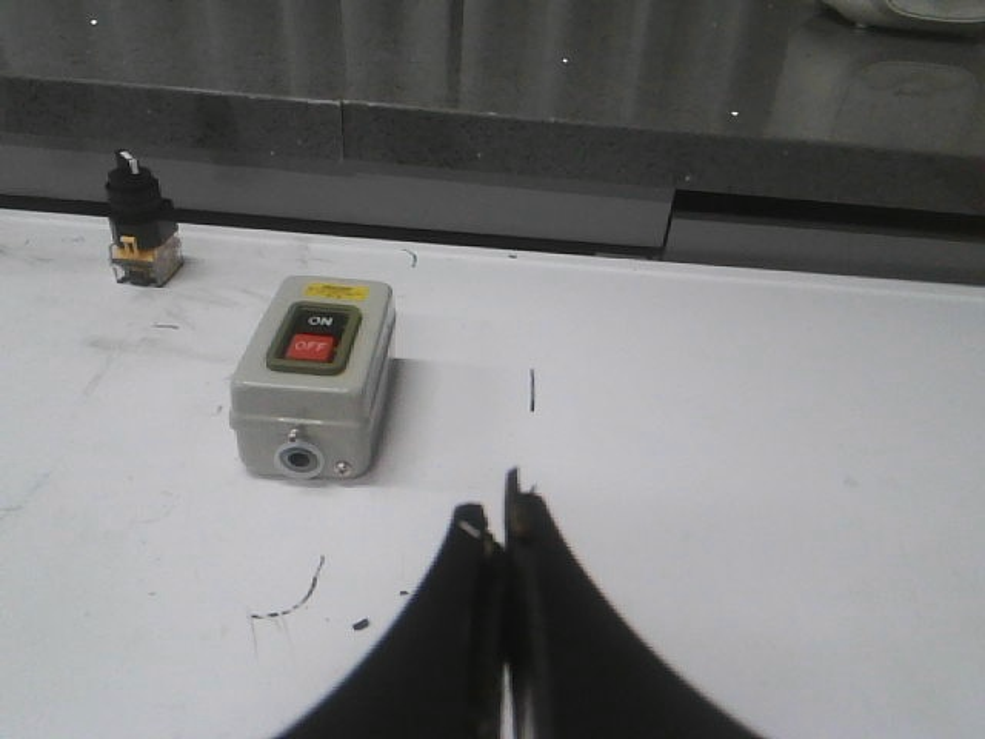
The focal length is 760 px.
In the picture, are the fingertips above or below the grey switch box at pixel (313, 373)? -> In the picture, the fingertips are below the grey switch box at pixel (313, 373).
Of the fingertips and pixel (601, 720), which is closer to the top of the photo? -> The fingertips are closer to the top edge than pixel (601, 720).
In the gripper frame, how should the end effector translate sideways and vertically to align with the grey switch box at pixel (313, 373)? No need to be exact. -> Move the gripper 8 centimeters left and 5 centimeters down.
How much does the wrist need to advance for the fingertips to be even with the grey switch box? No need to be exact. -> 19 centimeters forward.
